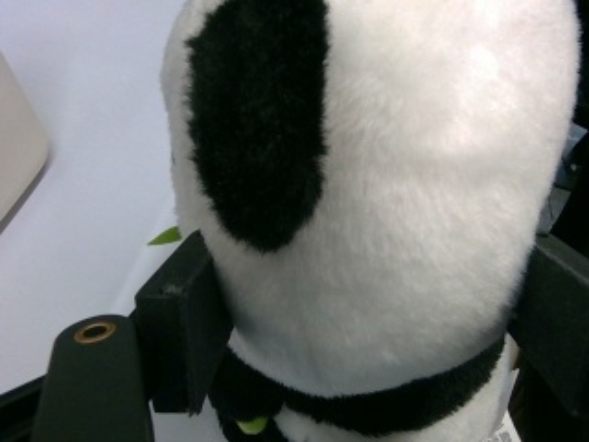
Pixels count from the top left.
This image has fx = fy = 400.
The camera's distance to the panda at (402, 185) comes out to 6.0 cm.
From where the picture was taken, the surface at (172, 345) is about 7.7 cm away.
The surface at (181, 393) sits 7.8 cm from the camera.
